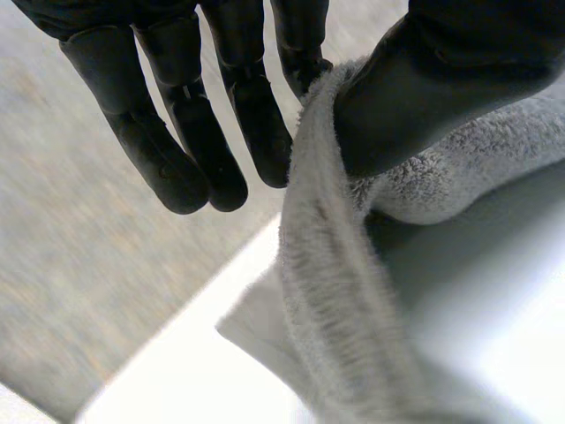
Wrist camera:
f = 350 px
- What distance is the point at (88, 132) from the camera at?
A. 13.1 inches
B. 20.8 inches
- B.
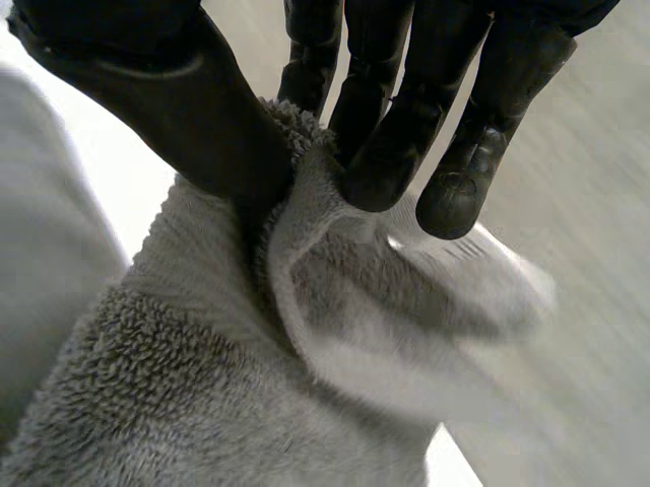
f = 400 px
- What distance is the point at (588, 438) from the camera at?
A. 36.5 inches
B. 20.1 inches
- B.
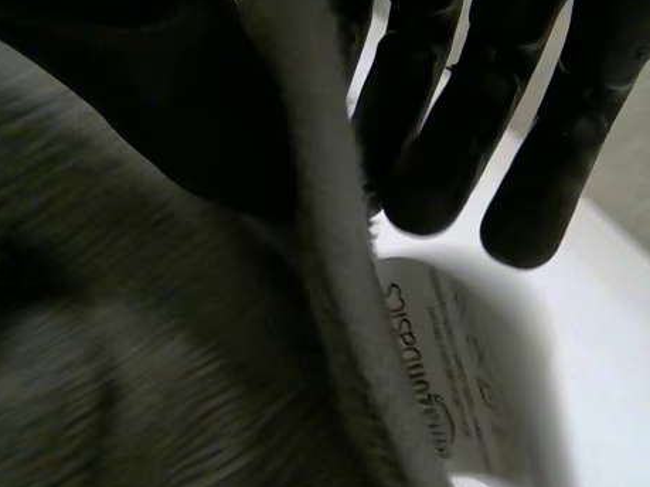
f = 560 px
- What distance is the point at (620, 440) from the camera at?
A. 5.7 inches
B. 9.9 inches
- B.
